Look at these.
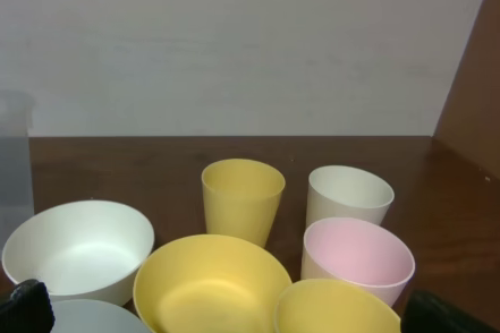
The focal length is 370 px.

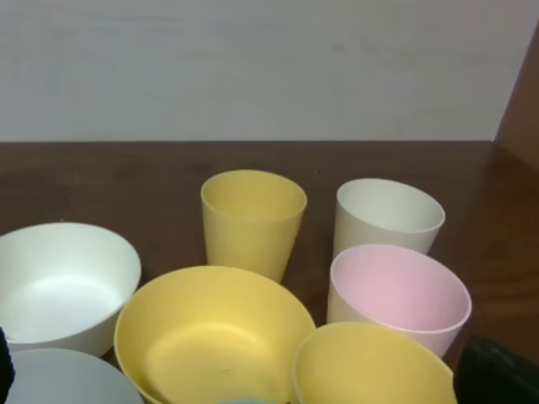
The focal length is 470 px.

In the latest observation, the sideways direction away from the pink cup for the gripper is left.
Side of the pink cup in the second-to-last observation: right.
